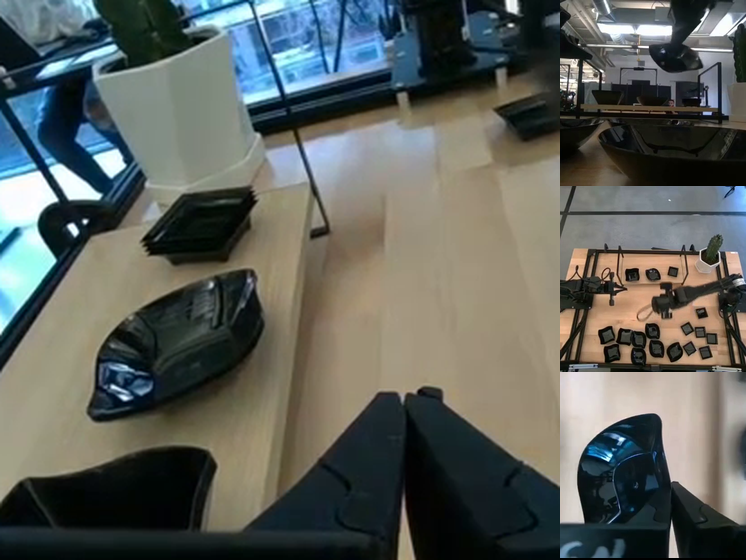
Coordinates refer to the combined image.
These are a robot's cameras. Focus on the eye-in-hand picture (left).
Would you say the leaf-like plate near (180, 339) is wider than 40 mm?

yes

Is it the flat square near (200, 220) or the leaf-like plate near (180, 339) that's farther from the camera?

flat square

